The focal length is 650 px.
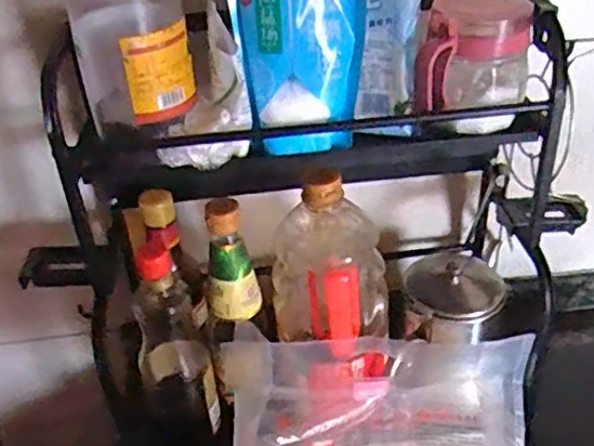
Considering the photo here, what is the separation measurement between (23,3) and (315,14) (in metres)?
0.28

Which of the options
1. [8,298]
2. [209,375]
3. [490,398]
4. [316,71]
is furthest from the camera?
[8,298]

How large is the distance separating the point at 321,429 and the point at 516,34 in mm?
353

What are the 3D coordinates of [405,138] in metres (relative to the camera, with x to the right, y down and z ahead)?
(0.092, -0.072, 0.548)

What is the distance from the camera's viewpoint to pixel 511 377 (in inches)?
21.64

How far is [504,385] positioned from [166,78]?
37.8 cm

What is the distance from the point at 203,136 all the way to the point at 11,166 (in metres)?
0.29

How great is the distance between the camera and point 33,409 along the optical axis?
2.705ft

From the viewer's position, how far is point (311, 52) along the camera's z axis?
0.49m

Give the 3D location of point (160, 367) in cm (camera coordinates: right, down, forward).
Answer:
(-14.2, 15.0, 67.2)

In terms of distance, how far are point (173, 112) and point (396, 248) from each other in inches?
13.61

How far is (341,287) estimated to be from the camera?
1.850 ft

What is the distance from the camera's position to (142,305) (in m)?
0.60

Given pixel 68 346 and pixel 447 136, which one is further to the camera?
pixel 68 346

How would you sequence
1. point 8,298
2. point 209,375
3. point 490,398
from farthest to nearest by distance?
1. point 8,298
2. point 209,375
3. point 490,398

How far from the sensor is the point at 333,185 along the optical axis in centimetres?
55.2

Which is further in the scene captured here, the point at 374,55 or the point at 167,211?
the point at 167,211

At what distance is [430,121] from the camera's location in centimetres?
53.2

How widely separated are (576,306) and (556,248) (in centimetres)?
8.4

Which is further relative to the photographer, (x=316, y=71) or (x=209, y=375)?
(x=209, y=375)

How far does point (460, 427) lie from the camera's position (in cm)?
56.3

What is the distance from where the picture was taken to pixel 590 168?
793mm

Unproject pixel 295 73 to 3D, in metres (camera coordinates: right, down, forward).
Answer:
(-0.001, -0.115, 0.496)
